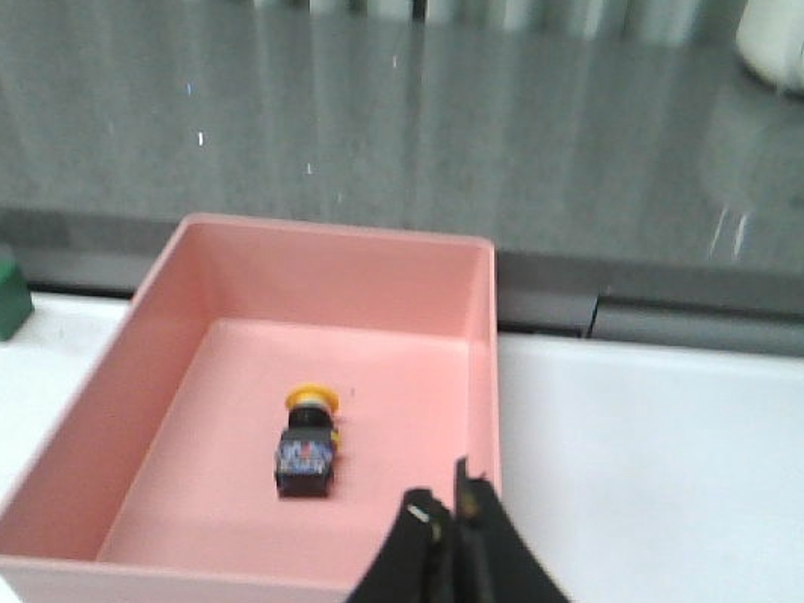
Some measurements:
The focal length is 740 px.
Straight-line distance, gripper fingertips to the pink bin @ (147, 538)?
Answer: 0.399 m.
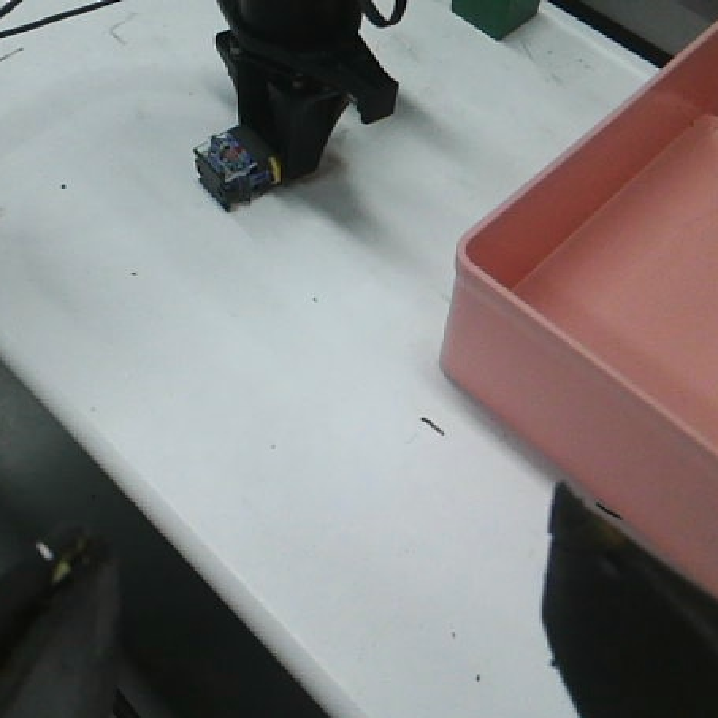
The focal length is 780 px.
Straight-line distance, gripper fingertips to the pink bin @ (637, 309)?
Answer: 0.394 m.
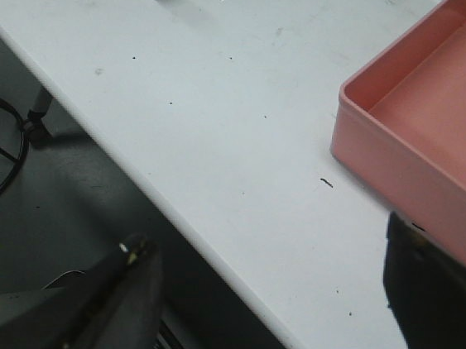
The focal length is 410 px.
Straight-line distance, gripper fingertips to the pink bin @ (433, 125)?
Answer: 0.393 m.
